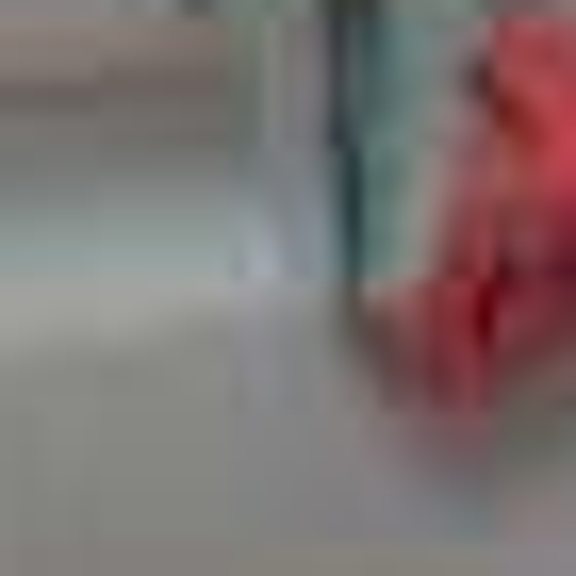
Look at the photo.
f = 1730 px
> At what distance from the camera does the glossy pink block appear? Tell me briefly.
Close to 21.2 centimetres.
